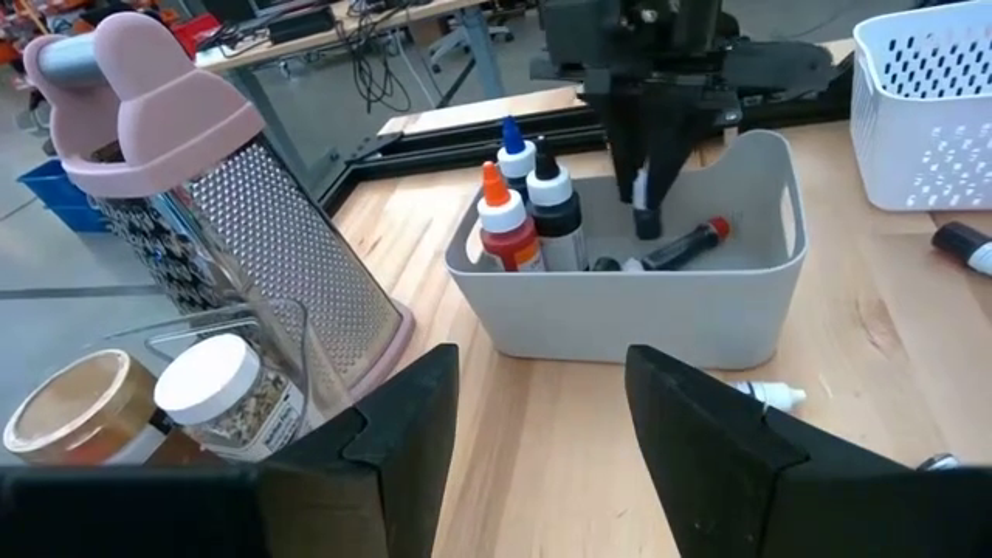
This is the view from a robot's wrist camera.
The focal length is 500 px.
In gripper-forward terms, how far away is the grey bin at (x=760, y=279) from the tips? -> approximately 11.9 centimeters
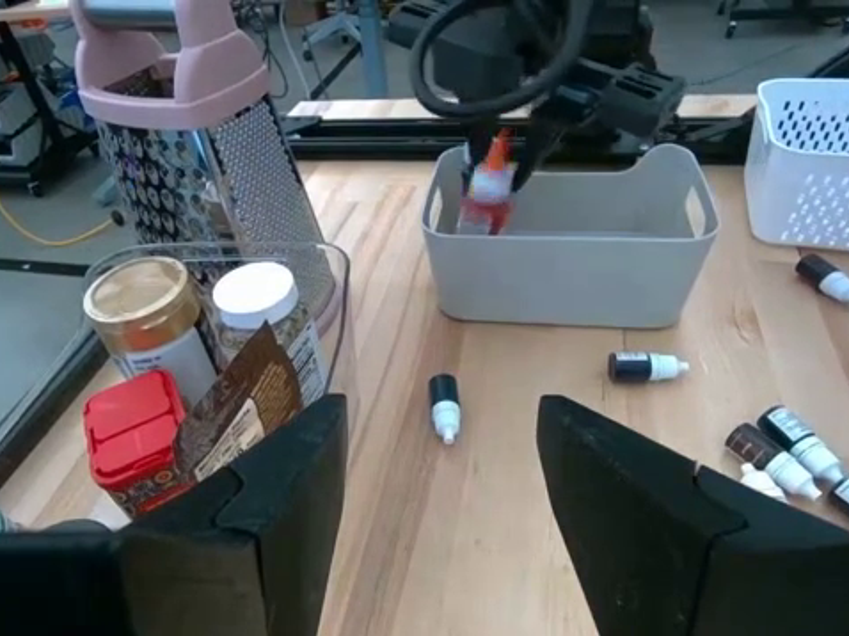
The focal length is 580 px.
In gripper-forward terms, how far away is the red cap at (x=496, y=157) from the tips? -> approximately 28.4 centimeters
